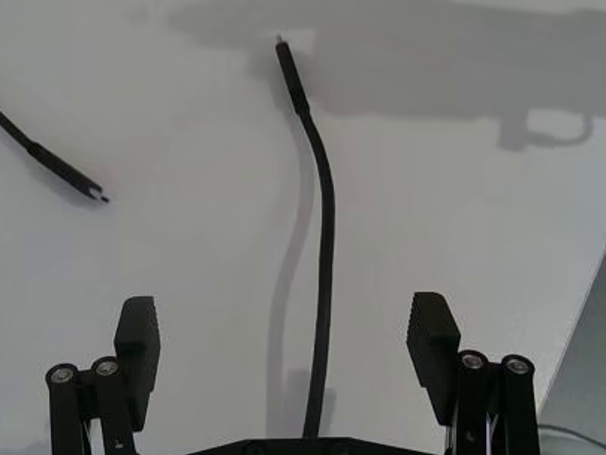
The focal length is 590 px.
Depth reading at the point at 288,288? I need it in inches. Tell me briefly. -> Estimated at 9.4 inches.
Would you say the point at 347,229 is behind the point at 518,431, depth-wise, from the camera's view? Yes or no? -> Yes.
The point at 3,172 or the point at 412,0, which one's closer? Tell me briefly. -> The point at 3,172, it seems.
